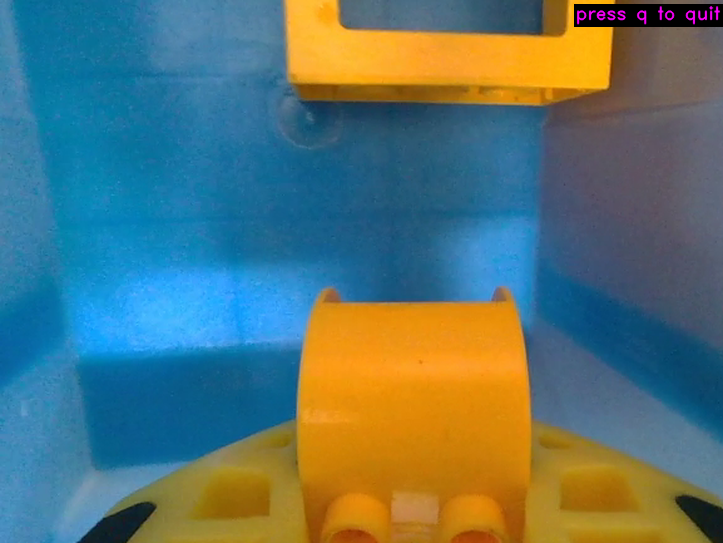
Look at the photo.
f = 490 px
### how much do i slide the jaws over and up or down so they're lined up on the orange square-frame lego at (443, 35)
5 mm to the right; 71 mm up

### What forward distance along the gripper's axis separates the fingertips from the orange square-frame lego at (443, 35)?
approximately 33 mm

